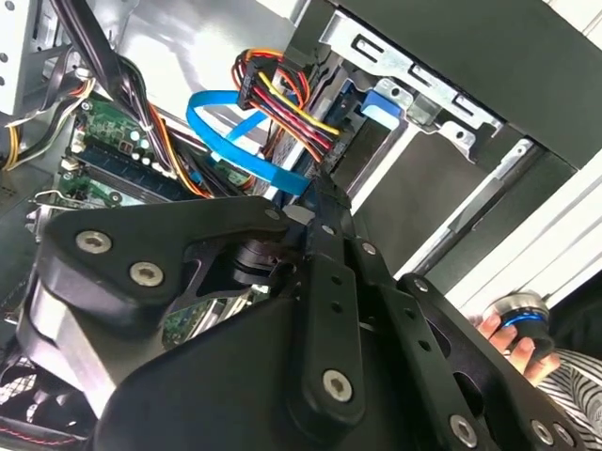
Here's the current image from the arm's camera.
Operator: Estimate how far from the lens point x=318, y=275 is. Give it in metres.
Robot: Seen from the camera, point x=318, y=275 lies at a depth of 0.094m.
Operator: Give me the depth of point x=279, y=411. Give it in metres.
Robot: The distance from the camera to point x=279, y=411 is 0.064m.
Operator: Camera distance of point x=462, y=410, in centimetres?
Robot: The distance from the camera to point x=462, y=410 is 7.3cm.
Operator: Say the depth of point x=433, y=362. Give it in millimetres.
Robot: The z-distance from the camera to point x=433, y=362 is 82mm.
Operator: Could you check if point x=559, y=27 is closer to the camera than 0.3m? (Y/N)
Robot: Y.
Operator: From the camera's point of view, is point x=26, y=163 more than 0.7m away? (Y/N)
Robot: N.
